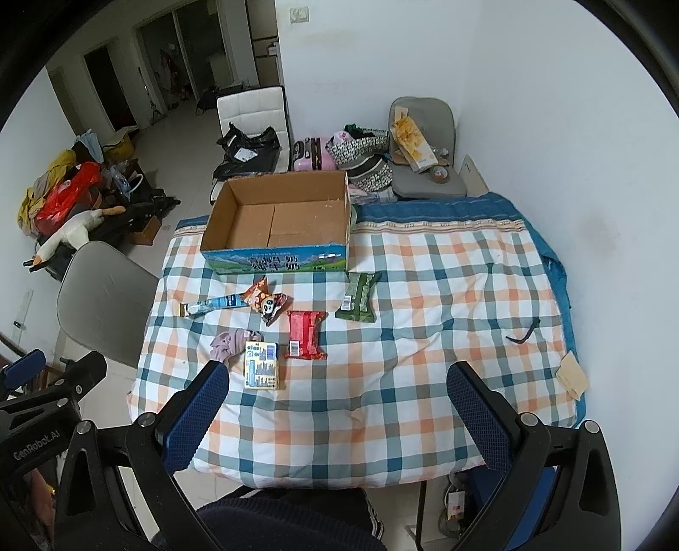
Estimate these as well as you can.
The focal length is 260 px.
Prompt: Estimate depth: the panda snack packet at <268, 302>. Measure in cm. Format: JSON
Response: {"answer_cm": 59.3}

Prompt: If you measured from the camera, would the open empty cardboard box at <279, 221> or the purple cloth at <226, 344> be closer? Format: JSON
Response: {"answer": "purple cloth"}

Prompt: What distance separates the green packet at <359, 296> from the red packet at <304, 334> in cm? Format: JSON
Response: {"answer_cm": 14.9}

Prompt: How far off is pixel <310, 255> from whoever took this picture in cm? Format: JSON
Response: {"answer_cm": 58.1}

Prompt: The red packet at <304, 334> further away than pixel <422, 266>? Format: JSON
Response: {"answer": false}

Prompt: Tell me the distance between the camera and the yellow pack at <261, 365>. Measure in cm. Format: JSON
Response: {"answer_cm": 51.3}

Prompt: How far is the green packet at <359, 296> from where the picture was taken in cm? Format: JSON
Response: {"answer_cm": 59.5}

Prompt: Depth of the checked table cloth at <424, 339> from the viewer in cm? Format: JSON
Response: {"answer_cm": 57.7}

